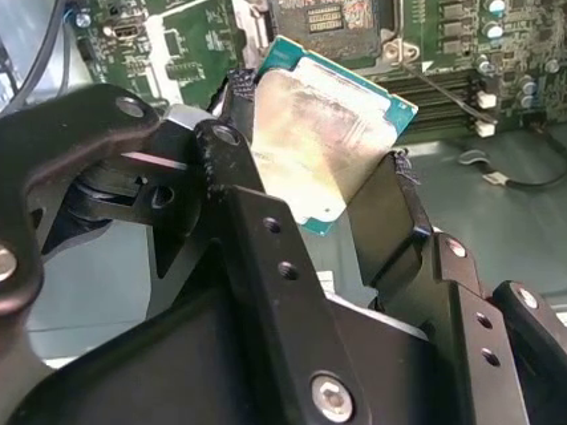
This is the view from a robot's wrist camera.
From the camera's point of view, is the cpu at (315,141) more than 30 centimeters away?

No

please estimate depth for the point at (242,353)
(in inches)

Approximately 2.8 inches

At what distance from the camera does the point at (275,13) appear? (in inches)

Approximately 11.0 inches

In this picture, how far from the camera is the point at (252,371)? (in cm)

Approximately 6.9 centimeters

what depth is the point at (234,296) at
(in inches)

Approximately 3.1 inches

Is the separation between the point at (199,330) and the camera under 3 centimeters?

No

